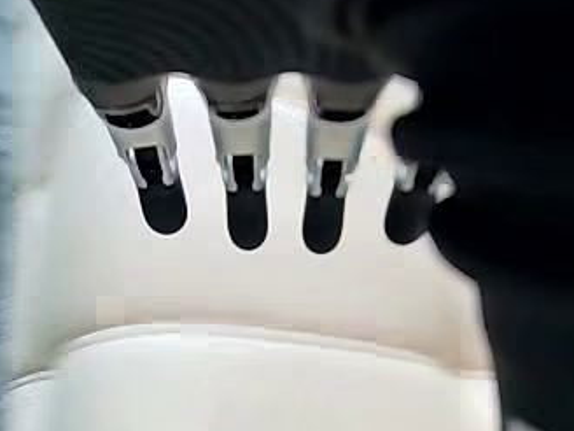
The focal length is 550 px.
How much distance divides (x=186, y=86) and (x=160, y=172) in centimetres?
17.3

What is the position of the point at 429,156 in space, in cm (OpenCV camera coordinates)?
(1.8, -0.7, 7.0)

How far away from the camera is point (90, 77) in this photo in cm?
10.2

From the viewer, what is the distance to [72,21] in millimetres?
87

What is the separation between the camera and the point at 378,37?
7.0 cm

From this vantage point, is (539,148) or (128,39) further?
(128,39)

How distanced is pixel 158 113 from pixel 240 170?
40 millimetres

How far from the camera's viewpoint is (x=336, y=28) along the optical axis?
75 millimetres

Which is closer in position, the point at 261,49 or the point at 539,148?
the point at 539,148

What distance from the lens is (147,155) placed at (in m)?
0.151

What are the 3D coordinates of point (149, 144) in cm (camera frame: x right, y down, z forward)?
(-3.4, -1.7, 14.7)

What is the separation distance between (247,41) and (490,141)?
0.135 feet

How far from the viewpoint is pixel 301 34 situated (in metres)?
0.083

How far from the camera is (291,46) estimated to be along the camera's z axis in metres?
0.087

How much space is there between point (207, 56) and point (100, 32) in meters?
0.015

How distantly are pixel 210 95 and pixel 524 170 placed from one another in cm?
6.3

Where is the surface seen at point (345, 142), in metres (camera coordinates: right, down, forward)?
(0.015, -0.017, 0.139)

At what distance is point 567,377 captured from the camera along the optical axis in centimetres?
6.2

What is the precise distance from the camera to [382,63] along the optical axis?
74 mm
